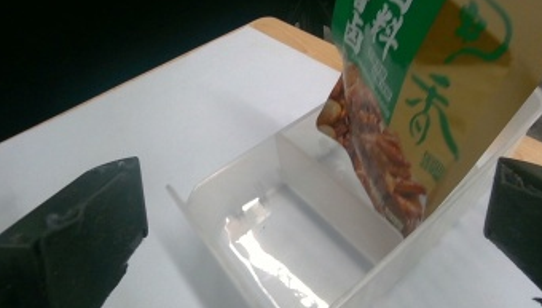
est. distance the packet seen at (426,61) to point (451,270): 16 centimeters
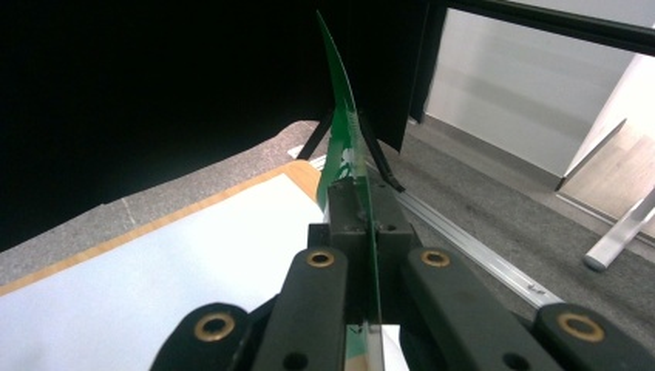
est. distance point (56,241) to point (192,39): 97 centimeters
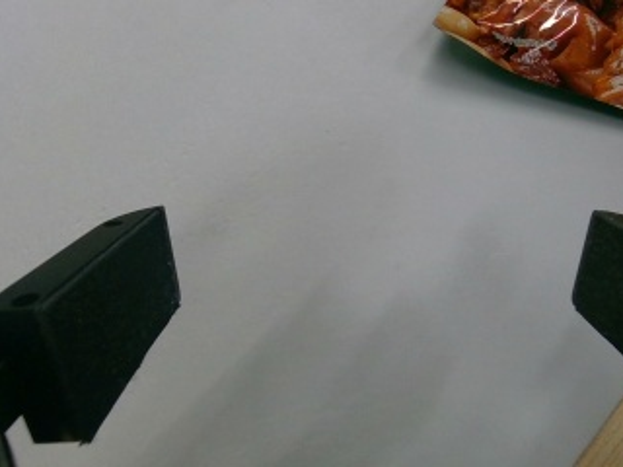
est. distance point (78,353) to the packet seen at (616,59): 19 centimeters
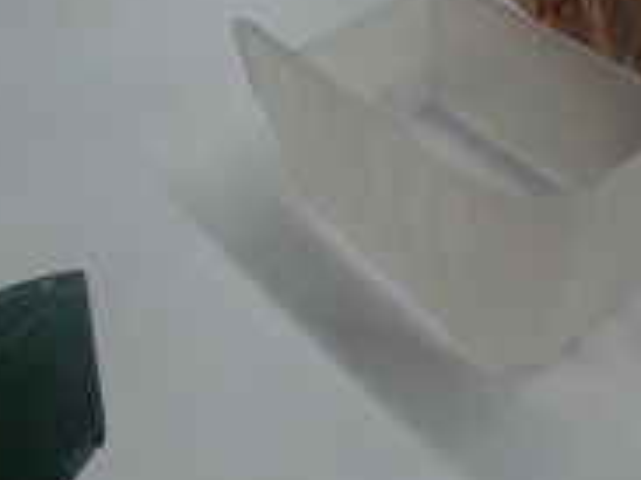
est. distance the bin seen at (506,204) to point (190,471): 13 centimeters
